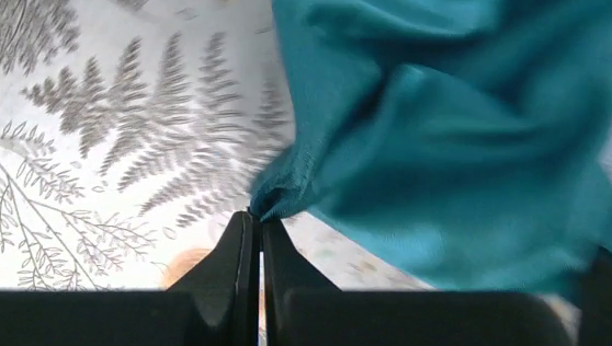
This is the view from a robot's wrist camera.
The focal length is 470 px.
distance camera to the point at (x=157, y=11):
19.8 centimetres
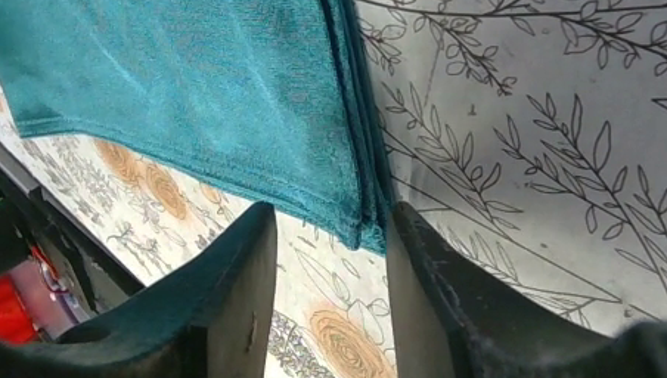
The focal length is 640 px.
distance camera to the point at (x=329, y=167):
16.3 centimetres
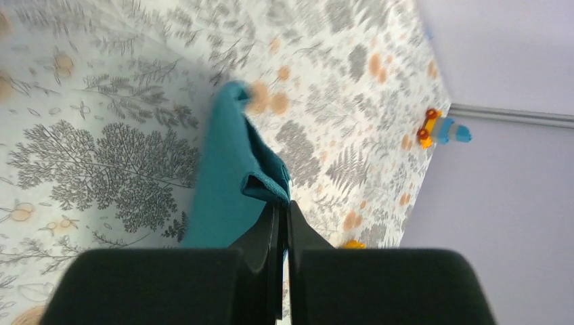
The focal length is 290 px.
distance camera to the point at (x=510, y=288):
76.0 centimetres
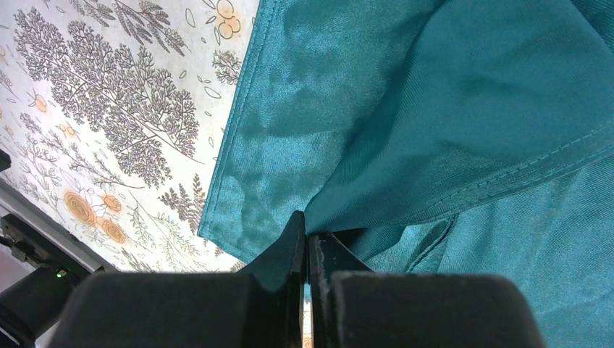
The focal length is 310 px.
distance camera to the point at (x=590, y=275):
14.3 centimetres
